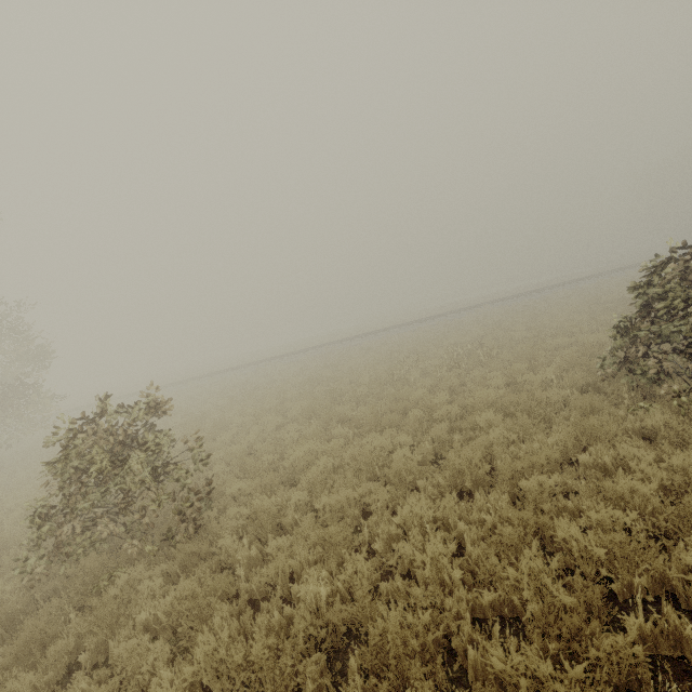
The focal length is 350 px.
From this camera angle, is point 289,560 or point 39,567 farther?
point 39,567

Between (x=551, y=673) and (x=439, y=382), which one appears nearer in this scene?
(x=551, y=673)

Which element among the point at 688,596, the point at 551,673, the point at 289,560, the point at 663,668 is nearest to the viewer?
the point at 551,673

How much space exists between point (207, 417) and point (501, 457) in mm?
13624

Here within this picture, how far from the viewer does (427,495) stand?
5.95 metres

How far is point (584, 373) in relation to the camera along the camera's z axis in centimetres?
911

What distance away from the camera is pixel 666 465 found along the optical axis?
190 inches

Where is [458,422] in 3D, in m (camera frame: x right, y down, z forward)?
(2.68, 1.81, 8.20)

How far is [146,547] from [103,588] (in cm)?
78

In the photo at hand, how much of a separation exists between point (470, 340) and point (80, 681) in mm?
17973

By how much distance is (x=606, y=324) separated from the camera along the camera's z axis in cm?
1336

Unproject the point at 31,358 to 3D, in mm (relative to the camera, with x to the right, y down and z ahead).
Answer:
(-17603, 697, 19391)

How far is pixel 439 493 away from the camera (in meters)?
6.02

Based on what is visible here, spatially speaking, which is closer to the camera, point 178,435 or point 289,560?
point 289,560

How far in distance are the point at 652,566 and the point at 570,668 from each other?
1668 mm

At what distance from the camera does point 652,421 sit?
5.81 m

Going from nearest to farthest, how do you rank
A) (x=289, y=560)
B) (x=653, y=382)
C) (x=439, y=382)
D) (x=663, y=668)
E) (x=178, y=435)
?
(x=663, y=668), (x=289, y=560), (x=653, y=382), (x=439, y=382), (x=178, y=435)

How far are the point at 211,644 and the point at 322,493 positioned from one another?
2.83m

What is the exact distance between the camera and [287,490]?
23.5 ft

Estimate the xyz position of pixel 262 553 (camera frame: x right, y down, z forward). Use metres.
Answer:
(-1.36, 3.36, 5.62)

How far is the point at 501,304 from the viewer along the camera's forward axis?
99.1ft

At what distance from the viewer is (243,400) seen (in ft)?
60.6
